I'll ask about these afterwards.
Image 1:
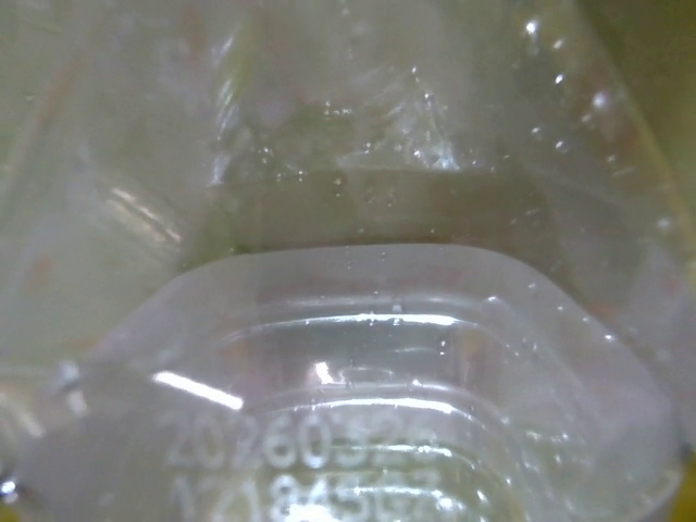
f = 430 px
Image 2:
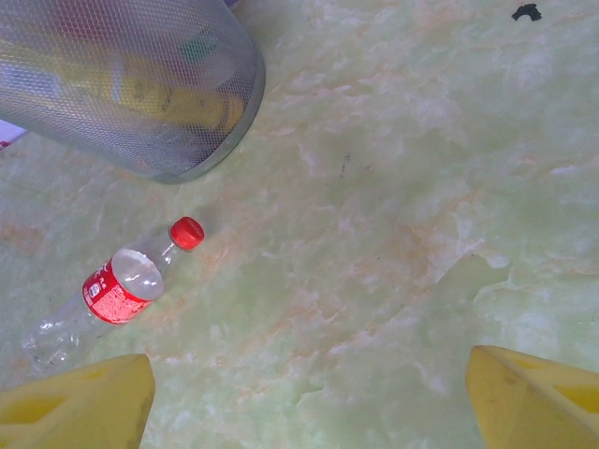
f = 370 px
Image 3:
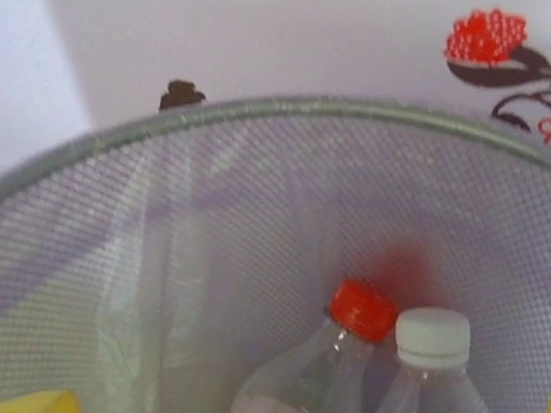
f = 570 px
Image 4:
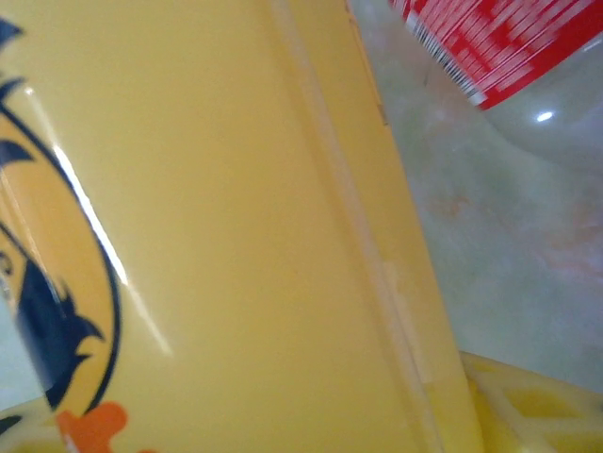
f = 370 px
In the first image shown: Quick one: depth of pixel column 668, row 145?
0.076 m
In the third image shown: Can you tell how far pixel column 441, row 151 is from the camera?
0.213 m
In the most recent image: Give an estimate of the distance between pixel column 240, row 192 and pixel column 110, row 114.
0.019 m
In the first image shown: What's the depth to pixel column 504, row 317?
0.089 m
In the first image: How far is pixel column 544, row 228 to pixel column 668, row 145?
0.026 m
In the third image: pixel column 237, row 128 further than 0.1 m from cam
Yes
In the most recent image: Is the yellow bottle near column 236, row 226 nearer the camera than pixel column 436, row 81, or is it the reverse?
The yellow bottle near column 236, row 226
